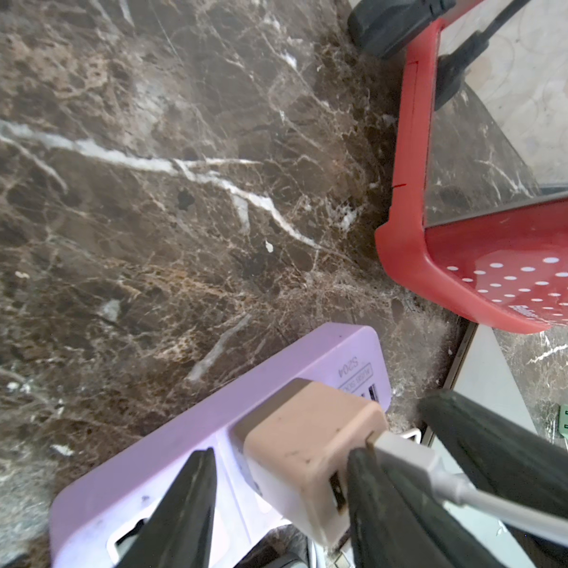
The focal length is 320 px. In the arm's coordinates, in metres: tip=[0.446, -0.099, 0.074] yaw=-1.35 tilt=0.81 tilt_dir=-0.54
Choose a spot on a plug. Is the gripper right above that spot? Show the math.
Plug: at (296, 437)
Where the gripper would land: (277, 466)
Offset right in the image ≈ 0.009 m
Offset up in the image ≈ 0.005 m
Image right, in the arm's axes = (cos(yaw), sin(yaw)) = (cos(-1.35), sin(-1.35)) = (0.219, -0.976)
Image up, in the arm's axes = (-sin(yaw), cos(yaw)) = (0.976, 0.219)
Move = offset right × image right + offset up × image up = 0.009 × (0.219, -0.976) + 0.005 × (0.976, 0.219) = (0.007, -0.008) m
Goal = tip + move = (0.446, -0.099) + (0.007, -0.008) = (0.453, -0.107) m
Distance to move = √(0.007² + (-0.008)²) = 0.011 m
Lined up (within 0.02 m)? 0.011 < 0.02, so yes
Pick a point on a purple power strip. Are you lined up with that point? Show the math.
Purple power strip: at (102, 505)
Where the gripper would land: (277, 466)
Offset right in the image ≈ -0.040 m
Offset up in the image ≈ -0.015 m
Image right, in the arm's axes = (cos(yaw), sin(yaw)) = (cos(-1.35), sin(-1.35)) = (0.219, -0.976)
Image up, in the arm's axes = (-sin(yaw), cos(yaw)) = (0.976, 0.219)
Move = offset right × image right + offset up × image up = -0.040 × (0.219, -0.976) + (-0.015) × (0.976, 0.219) = (-0.023, 0.036) m
Goal = tip + move = (0.446, -0.099) + (-0.023, 0.036) = (0.423, -0.063) m
Distance to move = √((-0.023)² + 0.036²) = 0.043 m
Lined up (within 0.02 m)? 0.043 ≥ 0.02, so no
